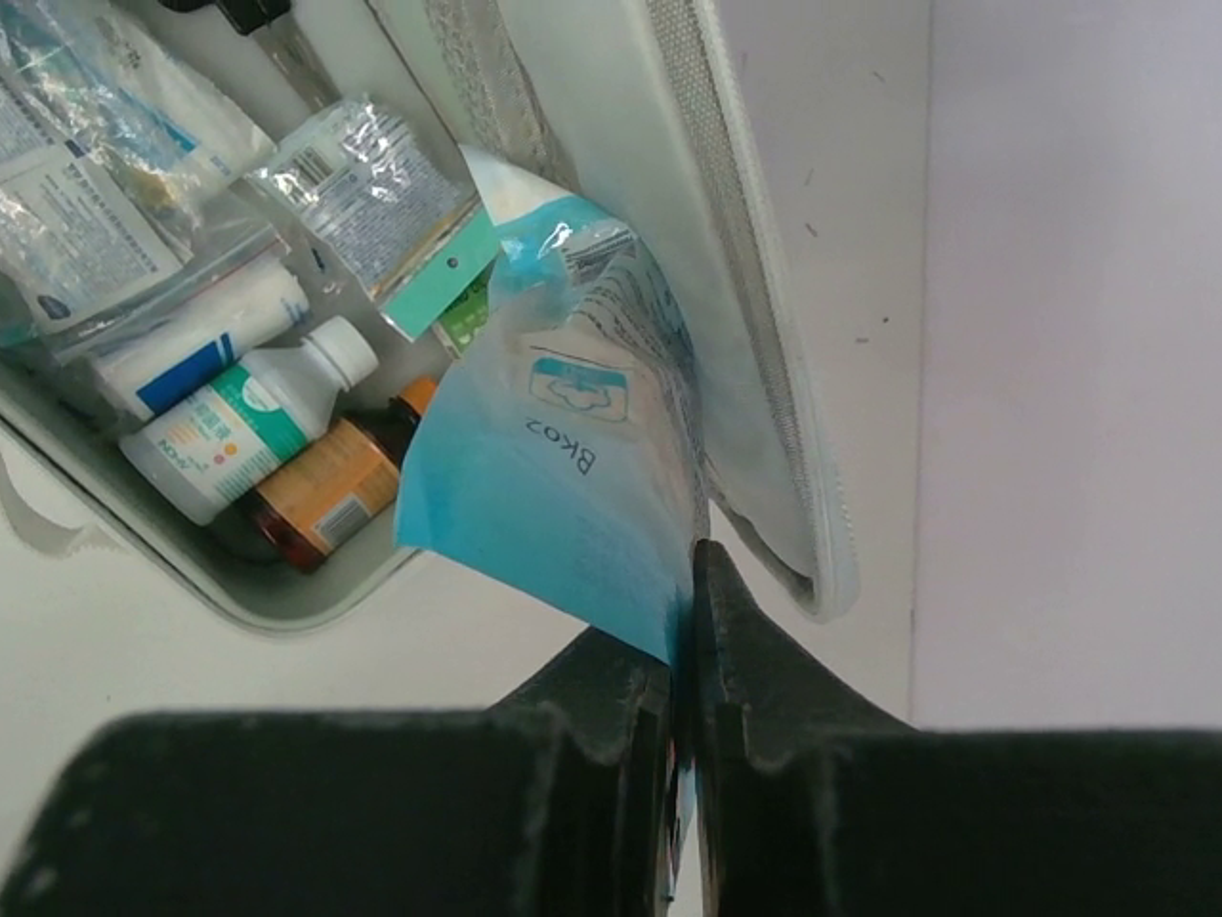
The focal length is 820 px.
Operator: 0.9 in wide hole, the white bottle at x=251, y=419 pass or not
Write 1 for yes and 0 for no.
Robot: 0
